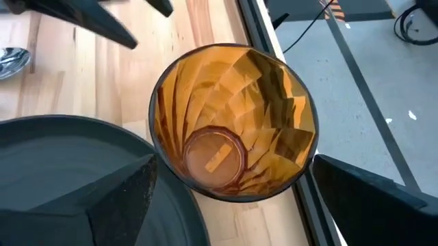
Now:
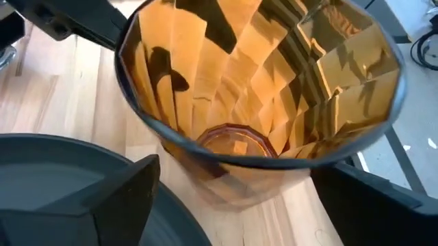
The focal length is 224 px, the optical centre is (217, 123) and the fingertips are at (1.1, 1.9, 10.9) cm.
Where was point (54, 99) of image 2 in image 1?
[63, 89]
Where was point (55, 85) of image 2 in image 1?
[62, 79]
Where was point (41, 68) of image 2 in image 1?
[49, 66]
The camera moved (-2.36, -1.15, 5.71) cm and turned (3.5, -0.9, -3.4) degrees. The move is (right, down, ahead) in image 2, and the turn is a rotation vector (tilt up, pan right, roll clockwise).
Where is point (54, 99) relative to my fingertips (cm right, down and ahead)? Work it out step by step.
In image 1: (63, 89)
Lens distortion: small
Corrected for the turn = (63, 89) rotated by (-3.5, 0.9, 3.4) degrees = (71, 94)
Disparity in x = 71 - 54 = 17 px
Pixels from centre = 71 - 217 = -146 px
Depth = (focal length * move right - pixels from centre * move ahead) / disparity = (224 * (-2.36) - (-146) * 5.71) / 17 = (-528.64 - (-833.66)) / 17 = 305.02 / 17 = 17.9 cm
Right of the camera: about -13.2 cm
Down from the camera: about -2.0 cm
Offset = (right, down, depth) - fingertips = (-13.2, -2.0, 17.9) - (1.1, 1.9, 10.9) = (-14.3, -3.9, 7.0) cm
Would closing now pinch that exact spot? no
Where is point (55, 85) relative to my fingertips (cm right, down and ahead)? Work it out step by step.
In image 1: (62, 79)
Lens distortion: small
Corrected for the turn = (62, 79) rotated by (-3.5, 0.9, 3.4) degrees = (71, 85)
Disparity in x = 71 - 55 = 16 px
Pixels from centre = 71 - 217 = -146 px
Depth = (focal length * move right - pixels from centre * move ahead) / disparity = (224 * (-2.36) - (-146) * 5.71) / 16 = (-528.64 - (-833.66)) / 16 = 305.02 / 16 = 19.1 cm
Right of the camera: about -13.9 cm
Down from the camera: about -3.4 cm
Offset = (right, down, depth) - fingertips = (-13.9, -3.4, 19.1) - (1.1, 1.9, 10.9) = (-15.0, -5.3, 8.2) cm
Would closing now pinch that exact spot? no
